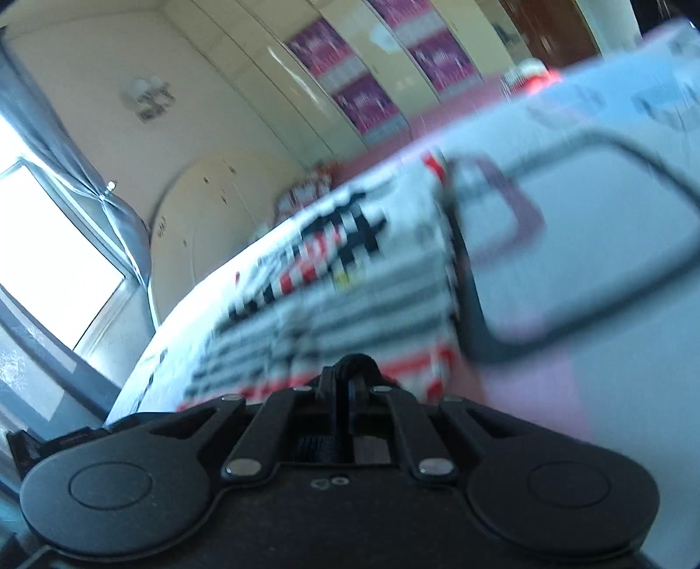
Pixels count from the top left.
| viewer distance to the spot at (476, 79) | 2.0 m. |
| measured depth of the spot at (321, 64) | 2.2 m. |
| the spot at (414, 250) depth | 0.4 m. |
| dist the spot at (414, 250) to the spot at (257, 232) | 1.4 m. |
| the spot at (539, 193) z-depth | 0.3 m. |
